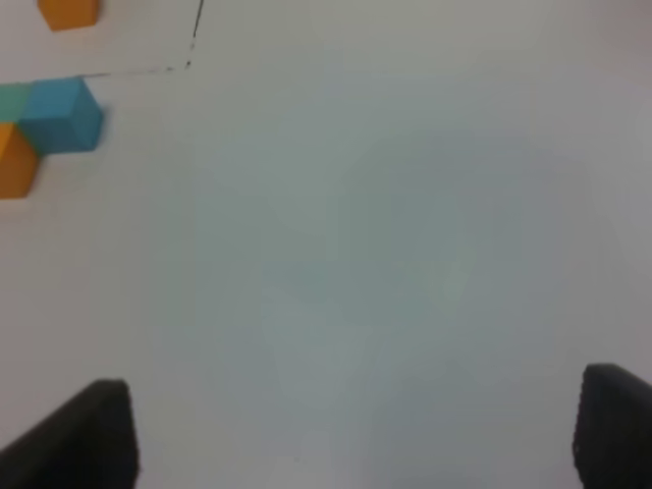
1. Can I get the width of the small matte light-blue cube?
a: 12 centimetres
b: 6 centimetres
b
2. Camera-to-orange block at (18,160) range?
a: 24 centimetres
b: 44 centimetres
b
